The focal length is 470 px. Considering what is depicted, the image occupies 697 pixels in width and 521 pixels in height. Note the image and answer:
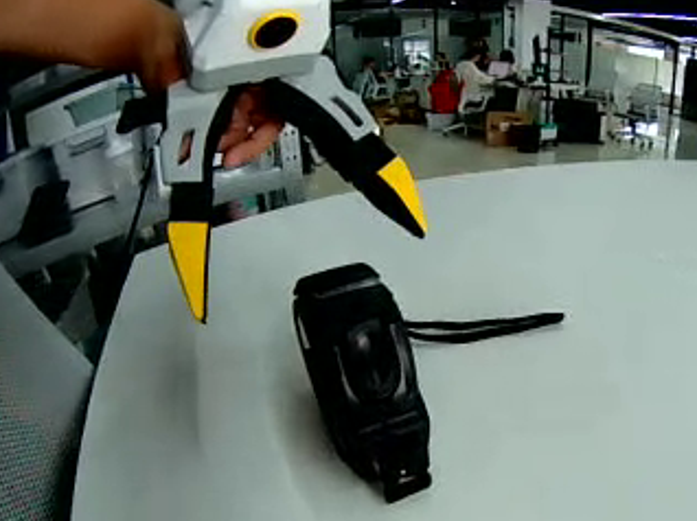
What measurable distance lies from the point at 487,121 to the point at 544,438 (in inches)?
177.29

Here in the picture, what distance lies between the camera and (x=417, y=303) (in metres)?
0.358

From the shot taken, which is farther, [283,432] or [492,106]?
[492,106]

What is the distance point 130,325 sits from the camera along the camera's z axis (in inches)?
16.15

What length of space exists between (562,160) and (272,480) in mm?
4186

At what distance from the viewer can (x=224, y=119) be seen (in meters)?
0.255

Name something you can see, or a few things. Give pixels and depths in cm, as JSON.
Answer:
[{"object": "tape measure", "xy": [360, 371], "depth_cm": 19.2}]

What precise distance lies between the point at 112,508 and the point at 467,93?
5.003m

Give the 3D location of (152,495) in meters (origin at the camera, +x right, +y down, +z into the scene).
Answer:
(-0.116, 0.119, 0.216)

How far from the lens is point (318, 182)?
142.71 inches

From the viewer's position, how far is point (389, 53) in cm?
609.4

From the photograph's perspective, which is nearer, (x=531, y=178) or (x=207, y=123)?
(x=207, y=123)

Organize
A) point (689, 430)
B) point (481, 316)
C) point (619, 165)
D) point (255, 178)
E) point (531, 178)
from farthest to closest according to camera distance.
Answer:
1. point (255, 178)
2. point (619, 165)
3. point (531, 178)
4. point (481, 316)
5. point (689, 430)

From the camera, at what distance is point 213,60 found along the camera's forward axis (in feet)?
0.714

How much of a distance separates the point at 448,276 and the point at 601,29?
21.305ft

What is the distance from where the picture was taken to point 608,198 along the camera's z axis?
575 millimetres

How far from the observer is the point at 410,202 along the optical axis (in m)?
0.266

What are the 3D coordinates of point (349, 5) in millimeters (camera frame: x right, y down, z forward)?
(-219, -3812, 6182)
